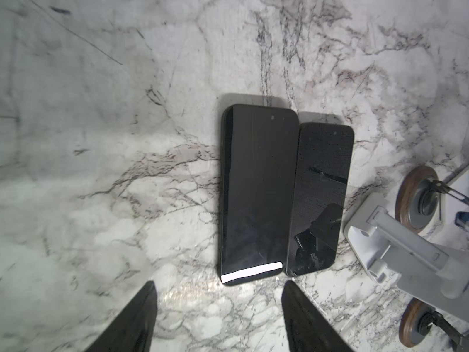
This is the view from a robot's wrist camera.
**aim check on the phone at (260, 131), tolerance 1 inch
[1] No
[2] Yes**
1

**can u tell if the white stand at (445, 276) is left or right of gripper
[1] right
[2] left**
1

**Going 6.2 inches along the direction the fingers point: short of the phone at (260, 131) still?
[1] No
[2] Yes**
1

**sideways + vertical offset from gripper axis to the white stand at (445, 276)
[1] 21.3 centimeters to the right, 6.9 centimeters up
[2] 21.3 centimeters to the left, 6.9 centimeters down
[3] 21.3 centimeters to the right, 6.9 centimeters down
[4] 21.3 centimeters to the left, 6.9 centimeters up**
3

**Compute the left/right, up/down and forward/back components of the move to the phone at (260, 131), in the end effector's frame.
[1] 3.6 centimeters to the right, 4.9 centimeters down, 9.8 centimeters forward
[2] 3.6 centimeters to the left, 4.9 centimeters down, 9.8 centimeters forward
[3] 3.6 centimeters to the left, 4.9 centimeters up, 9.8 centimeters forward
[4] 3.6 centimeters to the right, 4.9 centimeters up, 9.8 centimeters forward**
4

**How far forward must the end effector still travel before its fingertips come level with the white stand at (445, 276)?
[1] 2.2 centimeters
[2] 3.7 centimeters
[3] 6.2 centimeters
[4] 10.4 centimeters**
3

